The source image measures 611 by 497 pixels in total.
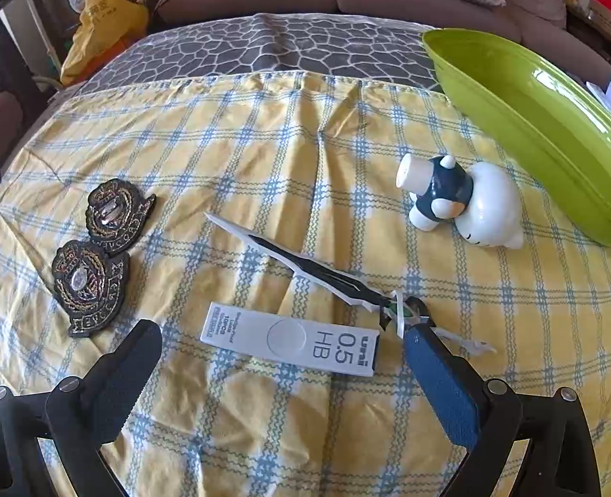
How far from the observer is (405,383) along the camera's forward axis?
0.113m

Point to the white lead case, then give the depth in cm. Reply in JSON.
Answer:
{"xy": [290, 339], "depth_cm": 11.8}

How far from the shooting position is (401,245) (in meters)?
0.146

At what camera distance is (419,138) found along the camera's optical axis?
19.0 cm

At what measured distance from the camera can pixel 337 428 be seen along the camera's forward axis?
105 millimetres

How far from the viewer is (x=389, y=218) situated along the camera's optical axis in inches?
6.04

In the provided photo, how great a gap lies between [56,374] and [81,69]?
102.4 centimetres

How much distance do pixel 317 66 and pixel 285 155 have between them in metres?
0.144

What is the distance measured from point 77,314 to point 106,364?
86mm

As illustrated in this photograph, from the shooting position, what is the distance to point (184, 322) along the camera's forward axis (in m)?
0.126

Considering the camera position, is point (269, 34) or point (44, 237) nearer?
point (44, 237)

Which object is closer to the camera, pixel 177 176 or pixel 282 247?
pixel 282 247

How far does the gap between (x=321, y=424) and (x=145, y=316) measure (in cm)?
9.6

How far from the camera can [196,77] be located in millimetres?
246

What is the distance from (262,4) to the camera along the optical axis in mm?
665

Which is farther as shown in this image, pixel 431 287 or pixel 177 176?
pixel 177 176

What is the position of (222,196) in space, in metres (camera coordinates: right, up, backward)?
(-0.047, 0.030, -0.163)

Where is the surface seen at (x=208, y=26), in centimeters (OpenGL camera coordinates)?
(-14.5, 34.5, -34.6)
